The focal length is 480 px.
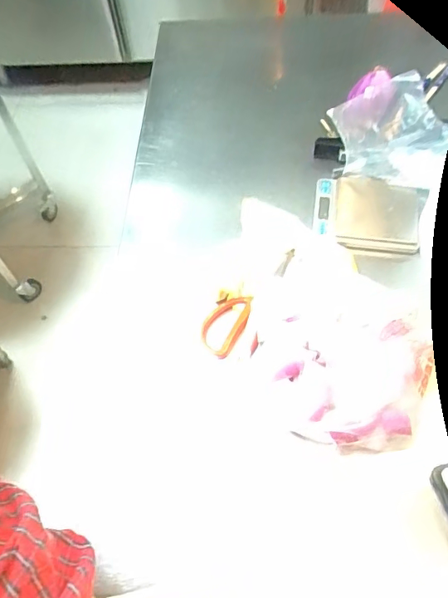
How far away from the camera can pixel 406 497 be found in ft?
3.98

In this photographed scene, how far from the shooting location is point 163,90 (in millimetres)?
846

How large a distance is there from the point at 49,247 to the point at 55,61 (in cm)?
90.7

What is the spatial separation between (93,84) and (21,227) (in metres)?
0.87

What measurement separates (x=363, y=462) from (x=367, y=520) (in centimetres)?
14.5

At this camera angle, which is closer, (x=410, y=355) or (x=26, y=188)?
(x=410, y=355)

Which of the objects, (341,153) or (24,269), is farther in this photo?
(24,269)

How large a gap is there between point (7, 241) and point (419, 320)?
1590 mm

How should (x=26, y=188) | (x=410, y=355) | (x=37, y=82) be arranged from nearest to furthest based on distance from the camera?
(x=410, y=355) → (x=26, y=188) → (x=37, y=82)

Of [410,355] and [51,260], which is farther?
[51,260]

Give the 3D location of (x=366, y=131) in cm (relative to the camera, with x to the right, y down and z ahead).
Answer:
(19.8, -23.2, 66.3)

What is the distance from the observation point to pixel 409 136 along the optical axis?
25.56 inches

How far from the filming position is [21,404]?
4.957 feet

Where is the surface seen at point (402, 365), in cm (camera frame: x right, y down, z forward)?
(17.0, 6.4, 45.5)

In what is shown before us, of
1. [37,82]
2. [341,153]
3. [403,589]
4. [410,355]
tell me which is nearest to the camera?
[410,355]

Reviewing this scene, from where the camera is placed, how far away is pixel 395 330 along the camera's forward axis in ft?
1.50

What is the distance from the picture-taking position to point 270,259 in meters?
0.59

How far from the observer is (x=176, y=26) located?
0.87 metres

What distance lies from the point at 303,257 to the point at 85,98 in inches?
78.86

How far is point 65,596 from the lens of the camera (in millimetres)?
295

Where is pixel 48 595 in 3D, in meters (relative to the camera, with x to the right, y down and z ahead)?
(-0.106, 0.179, 0.289)

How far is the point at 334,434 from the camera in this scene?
17.02 inches

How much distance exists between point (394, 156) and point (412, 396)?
0.34 m
